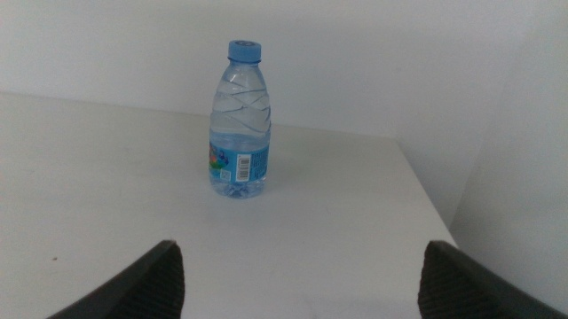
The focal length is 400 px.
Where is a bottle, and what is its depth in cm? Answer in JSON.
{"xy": [240, 128], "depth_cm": 41.9}
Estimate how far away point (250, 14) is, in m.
0.572
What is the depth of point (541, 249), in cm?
50.6
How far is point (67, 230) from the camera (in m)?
0.370
